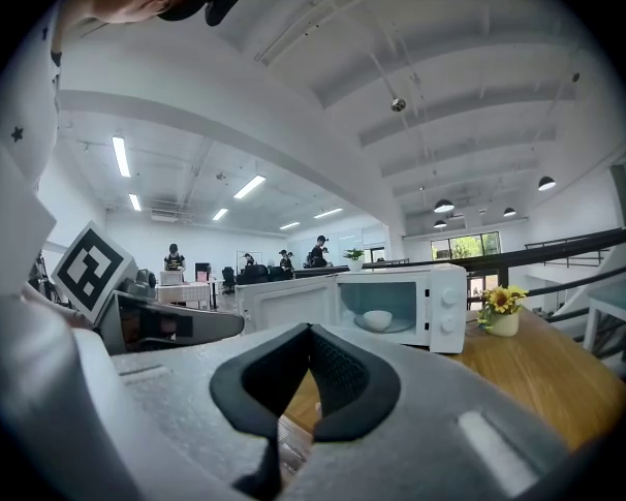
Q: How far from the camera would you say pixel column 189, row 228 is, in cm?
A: 463.2 cm.
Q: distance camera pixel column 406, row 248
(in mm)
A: 5178 mm.
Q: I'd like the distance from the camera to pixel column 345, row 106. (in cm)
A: 209.9 cm.
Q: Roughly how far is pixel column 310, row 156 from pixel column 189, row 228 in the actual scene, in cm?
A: 520.5 cm.
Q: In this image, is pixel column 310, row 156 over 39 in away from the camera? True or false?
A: True.
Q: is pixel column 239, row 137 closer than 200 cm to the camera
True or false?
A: True.
